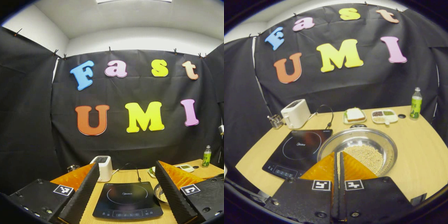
Question: For this image, determine the depth of the pot at (159,193). [centimetres] Round it. Return JSON.
Answer: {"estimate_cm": 35}

Question: Distance of the spot at (145,125) from camera < 130cm? Return JSON.
Answer: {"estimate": true}

Question: Which one is more in the foreground, the spot at (124,167) or the spot at (86,44)? Return JSON.
Answer: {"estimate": "spot at (124,167)"}

Question: I'm wondering how far the spot at (217,110) is from the pot at (159,193). [centimetres] Round it. Return JSON.
Answer: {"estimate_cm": 109}

Question: Next, the distance between the spot at (155,93) and the spot at (145,125). [centimetres] Round it. Return JSON.
Answer: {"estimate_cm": 35}

Question: What's the z-distance of the spot at (71,94) from the camera? [centimetres] Round it. Return JSON.
Answer: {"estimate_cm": 103}

Question: For this image, determine the depth of the spot at (217,110). [centimetres] Round it. Return JSON.
Answer: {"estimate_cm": 76}

Question: camera to the spot at (110,53) distance pls
[centimetres] Round it. Return JSON.
Answer: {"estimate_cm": 110}

